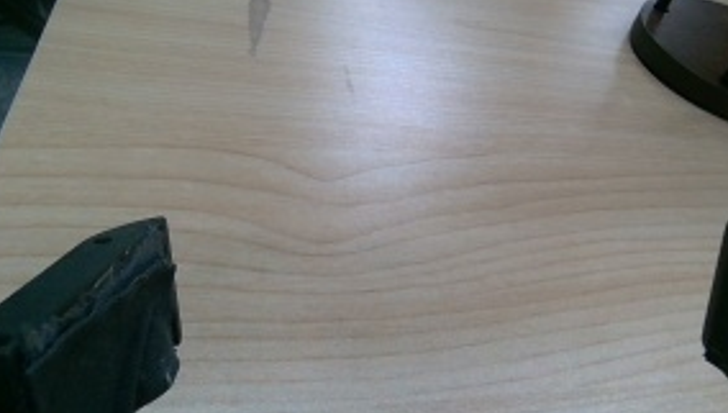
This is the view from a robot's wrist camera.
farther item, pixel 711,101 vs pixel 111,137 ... Pixel 711,101
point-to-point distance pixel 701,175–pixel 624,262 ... 69 millimetres
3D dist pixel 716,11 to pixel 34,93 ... 323 millimetres
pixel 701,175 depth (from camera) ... 208 millimetres
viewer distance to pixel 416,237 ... 162 millimetres
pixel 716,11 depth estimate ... 295 millimetres
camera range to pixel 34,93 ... 179 millimetres
